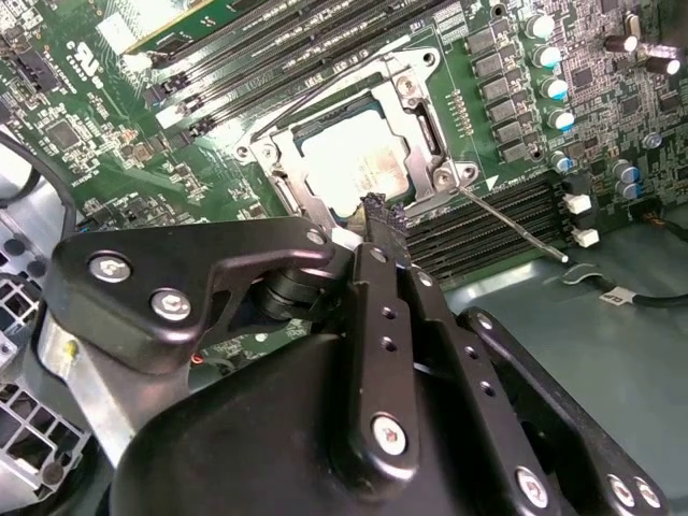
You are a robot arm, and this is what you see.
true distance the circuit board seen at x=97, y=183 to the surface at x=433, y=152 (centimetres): 17
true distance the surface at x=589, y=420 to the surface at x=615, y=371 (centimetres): 9
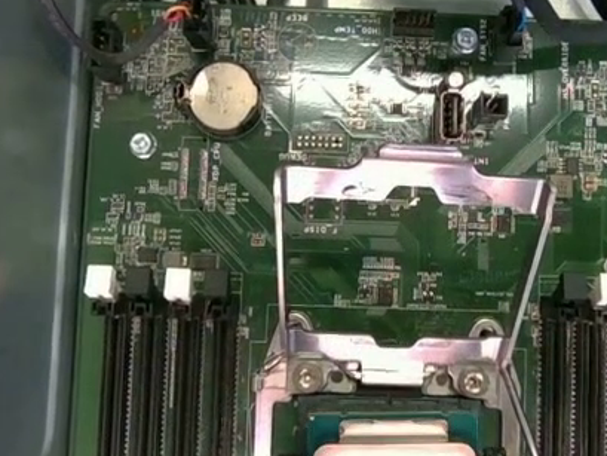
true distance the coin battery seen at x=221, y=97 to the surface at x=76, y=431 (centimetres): 10
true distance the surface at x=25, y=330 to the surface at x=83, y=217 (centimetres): 4
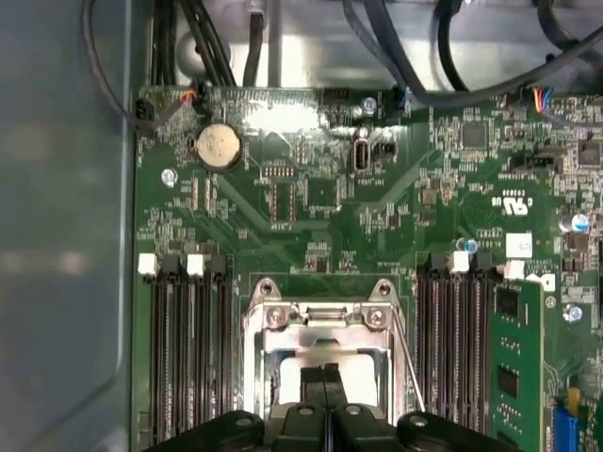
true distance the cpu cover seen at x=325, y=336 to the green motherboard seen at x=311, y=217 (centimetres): 5
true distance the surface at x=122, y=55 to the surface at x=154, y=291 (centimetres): 11
